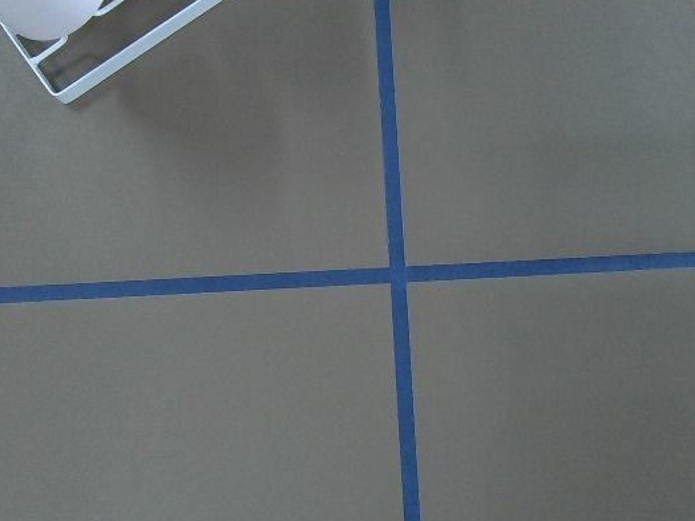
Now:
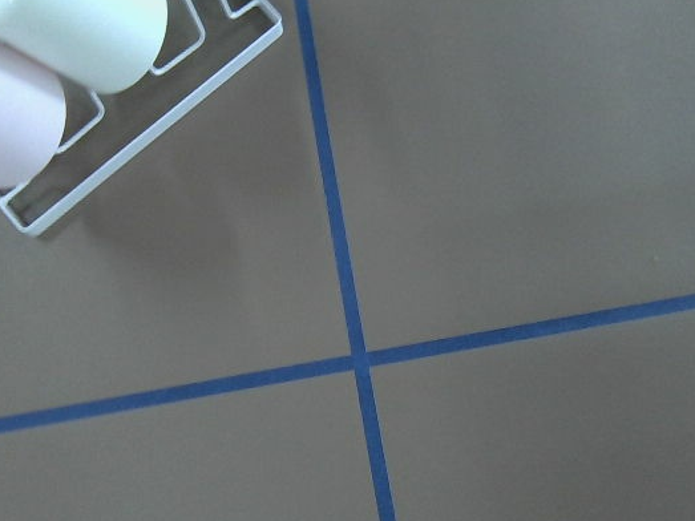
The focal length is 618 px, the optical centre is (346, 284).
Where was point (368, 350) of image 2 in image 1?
[408, 264]
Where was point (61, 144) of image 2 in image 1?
[102, 6]
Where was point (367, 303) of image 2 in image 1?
[411, 216]
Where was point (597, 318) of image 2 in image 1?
[650, 259]
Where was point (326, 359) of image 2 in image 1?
[362, 269]
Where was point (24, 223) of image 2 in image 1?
[55, 89]
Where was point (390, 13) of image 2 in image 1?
out of view
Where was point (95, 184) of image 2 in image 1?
[134, 54]
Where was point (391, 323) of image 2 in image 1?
[434, 240]
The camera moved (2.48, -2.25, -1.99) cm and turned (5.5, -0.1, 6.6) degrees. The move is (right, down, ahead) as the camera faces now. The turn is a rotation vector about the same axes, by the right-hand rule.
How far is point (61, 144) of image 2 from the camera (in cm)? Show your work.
Same point in image 1: (102, 6)
Lens distortion: small
Without the rotation = (102, 6) rotated by (-5.5, 0.1, -6.6) degrees = (86, 103)
Disparity in y = 103 - 144 = -41 px
Pixels from centre = 103 - 284 = -181 px
Depth = (focal length · move down - pixels from centre · move ahead) / disparity = (618 · (-2.25) - (-181) · (-1.99)) / (-41) = (-1390.5 - 360.19) / (-41) = -1750.69 / (-41) = 42.7 cm
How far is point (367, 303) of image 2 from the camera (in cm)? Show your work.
Same point in image 1: (411, 216)
Lens distortion: small
Without the rotation = (411, 216) rotated by (-5.5, 0.1, -6.6) degrees = (407, 268)
Disparity in x = 407 - 367 = 40 px
Pixels from centre = 407 - 346 = 61 px
Depth = (focal length · move right - pixels from centre · move ahead) / disparity = (618 · 2.48 - 61 · (-1.99)) / 40 = (1532.64 - (-121.39)) / 40 = 1654.03 / 40 = 41.4 cm
